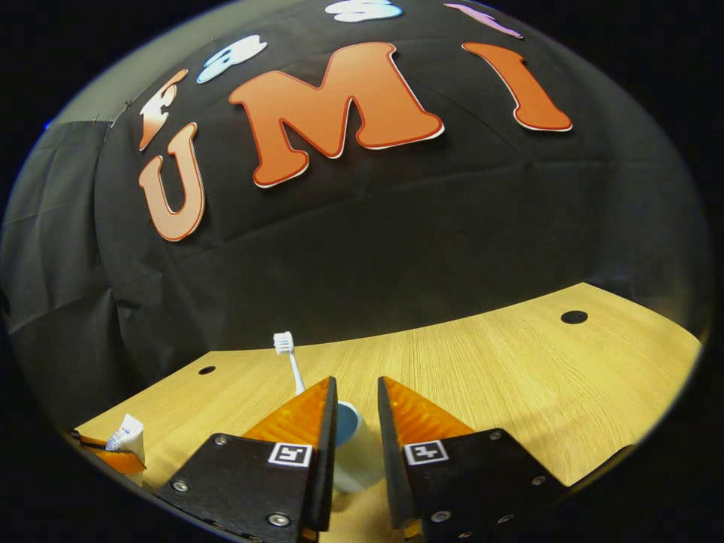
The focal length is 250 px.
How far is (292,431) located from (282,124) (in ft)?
1.70

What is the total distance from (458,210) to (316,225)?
271 millimetres

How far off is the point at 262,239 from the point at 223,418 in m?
0.42

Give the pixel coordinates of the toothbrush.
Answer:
[285, 344]

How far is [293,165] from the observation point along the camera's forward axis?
411 mm

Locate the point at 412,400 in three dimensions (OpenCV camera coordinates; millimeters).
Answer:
(28, 77, 111)

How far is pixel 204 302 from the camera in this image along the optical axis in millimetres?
582

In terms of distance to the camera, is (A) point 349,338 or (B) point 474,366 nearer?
(B) point 474,366

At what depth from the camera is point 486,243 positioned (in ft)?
1.39

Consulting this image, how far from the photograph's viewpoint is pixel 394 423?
9.0cm

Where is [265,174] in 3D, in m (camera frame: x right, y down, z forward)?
(-0.192, -0.223, 0.425)

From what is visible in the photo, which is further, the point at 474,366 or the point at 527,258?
the point at 527,258

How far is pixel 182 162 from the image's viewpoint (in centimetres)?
42.9

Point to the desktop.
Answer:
(545, 391)

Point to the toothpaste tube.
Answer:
(127, 437)

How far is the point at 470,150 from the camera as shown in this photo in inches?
13.86

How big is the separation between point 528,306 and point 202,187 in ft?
2.65

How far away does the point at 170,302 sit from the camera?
616 mm

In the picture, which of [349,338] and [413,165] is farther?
[349,338]

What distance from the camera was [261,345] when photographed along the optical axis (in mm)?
616
